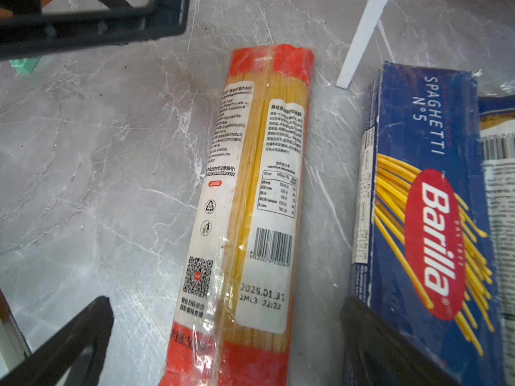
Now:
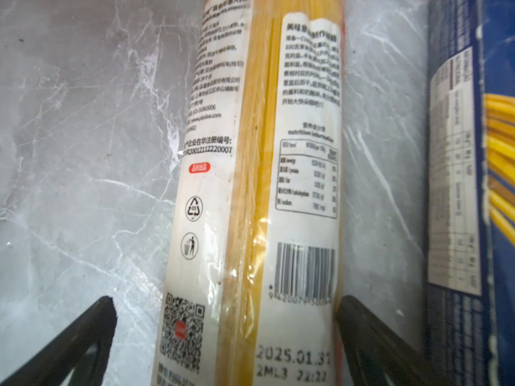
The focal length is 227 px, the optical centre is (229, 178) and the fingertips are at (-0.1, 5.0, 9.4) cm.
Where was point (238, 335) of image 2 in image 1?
[231, 277]
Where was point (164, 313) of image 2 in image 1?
[187, 269]
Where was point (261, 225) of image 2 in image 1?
[248, 217]
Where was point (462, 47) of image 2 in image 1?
[371, 126]
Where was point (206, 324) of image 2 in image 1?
[213, 271]
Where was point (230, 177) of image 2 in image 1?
[232, 189]
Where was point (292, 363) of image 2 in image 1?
[260, 295]
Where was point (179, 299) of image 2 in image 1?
[197, 259]
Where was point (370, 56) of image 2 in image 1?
[327, 124]
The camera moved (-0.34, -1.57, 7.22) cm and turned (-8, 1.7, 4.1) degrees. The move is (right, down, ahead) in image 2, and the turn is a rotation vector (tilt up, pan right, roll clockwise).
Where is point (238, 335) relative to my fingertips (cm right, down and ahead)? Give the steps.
In image 1: (231, 277)
Lens distortion: small
Corrected for the turn = (231, 277) rotated by (8, -1.7, -4.1) degrees = (230, 241)
Shift in y = 241 - 335 = -94 px
Pixels from centre = 241 - 178 = 63 px
Depth = (focal length * move down - pixels from centre * move ahead) / shift = (227 * (-1.57) - 63 * 7.22) / (-94) = (-356.39 - 454.86) / (-94) = -811.25 / (-94) = 8.6 cm
Right of the camera ~ 0.3 cm
Down from the camera ~ 5.6 cm
From the fingertips = (right, down, depth) - fingertips = (0.3, 5.6, 8.6) - (-0.1, 5.0, 9.4) = (0.4, 0.6, -0.8) cm
Between the fingers? yes
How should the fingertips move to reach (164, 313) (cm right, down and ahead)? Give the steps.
In image 1: (187, 269)
Lens distortion: small
Corrected for the turn = (187, 269) rotated by (8, -1.7, -4.1) degrees = (187, 237)
Shift in y = 237 - 313 = -76 px
Pixels from centre = 237 - 178 = 59 px
Depth = (focal length * move down - pixels from centre * move ahead) / shift = (227 * (-1.57) - 59 * 7.22) / (-76) = (-356.39 - 425.98) / (-76) = -782.37 / (-76) = 10.3 cm
Right of the camera ~ -2.9 cm
Down from the camera ~ 5.7 cm
From the fingertips = (right, down, depth) - fingertips = (-2.9, 5.7, 10.3) - (-0.1, 5.0, 9.4) = (-2.8, 0.7, 0.9) cm
Between the fingers? maybe
